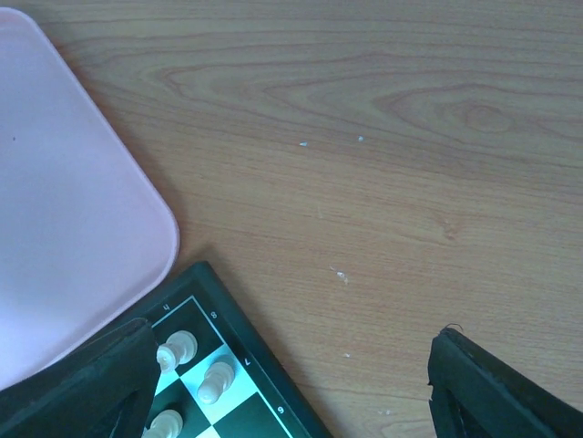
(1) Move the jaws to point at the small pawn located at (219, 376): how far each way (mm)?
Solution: left by 40, down by 84
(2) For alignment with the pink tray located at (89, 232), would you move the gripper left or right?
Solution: left
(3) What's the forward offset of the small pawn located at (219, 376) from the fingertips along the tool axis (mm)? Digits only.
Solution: 60
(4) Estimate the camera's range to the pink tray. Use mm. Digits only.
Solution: 226
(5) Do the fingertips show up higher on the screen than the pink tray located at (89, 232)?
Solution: no
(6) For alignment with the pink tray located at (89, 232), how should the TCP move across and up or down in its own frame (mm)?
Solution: left by 133, down by 34
